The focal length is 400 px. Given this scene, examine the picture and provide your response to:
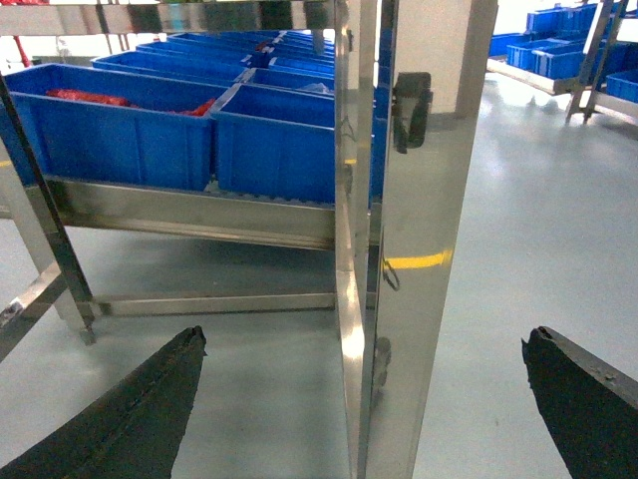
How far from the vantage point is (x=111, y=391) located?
0.256 ft

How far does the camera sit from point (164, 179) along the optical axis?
0.866 metres

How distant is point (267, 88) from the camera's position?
108.9 centimetres

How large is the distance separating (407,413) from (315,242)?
2.107ft

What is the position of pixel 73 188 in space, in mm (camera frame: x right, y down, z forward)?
(-518, -124, 815)

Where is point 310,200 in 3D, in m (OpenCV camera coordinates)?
(-0.034, -0.111, 0.924)

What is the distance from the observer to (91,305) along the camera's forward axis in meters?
0.894

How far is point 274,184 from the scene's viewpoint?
2.943 feet

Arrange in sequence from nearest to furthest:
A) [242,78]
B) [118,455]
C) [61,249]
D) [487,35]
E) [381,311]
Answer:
[118,455] < [487,35] < [381,311] < [61,249] < [242,78]

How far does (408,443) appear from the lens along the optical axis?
0.315m

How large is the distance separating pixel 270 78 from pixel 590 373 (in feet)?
4.990

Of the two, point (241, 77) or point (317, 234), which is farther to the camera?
point (241, 77)

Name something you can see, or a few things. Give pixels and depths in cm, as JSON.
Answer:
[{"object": "rack post", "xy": [419, 230], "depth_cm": 19.6}]

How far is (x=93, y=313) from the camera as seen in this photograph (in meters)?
0.885

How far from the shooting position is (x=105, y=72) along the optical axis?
1041 mm

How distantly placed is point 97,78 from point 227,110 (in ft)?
1.425

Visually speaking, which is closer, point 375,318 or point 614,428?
point 614,428

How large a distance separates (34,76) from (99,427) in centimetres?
118.0
